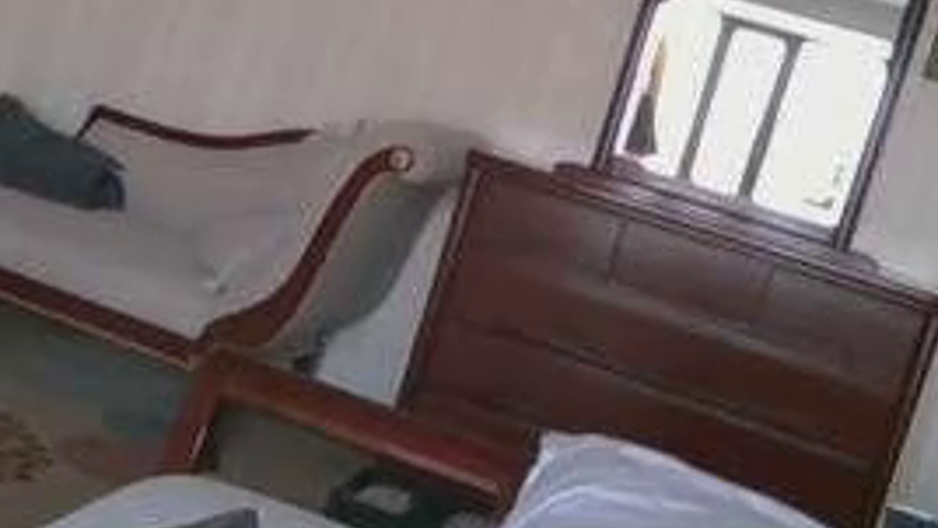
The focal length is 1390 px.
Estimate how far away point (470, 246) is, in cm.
330.0
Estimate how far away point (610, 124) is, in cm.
362.1
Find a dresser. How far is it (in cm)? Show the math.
Location: (607, 309)
Edges: (438, 275), (913, 410)
Span in the image = sqrt((913 - 438)^2 + (410 - 275)^2) = 494 px
Actual span: about 113.7 cm
Depth = focal length * actual span / span in the image = 1390 * 113.7 / 494 = 319.9 cm
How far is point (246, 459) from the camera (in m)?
3.372
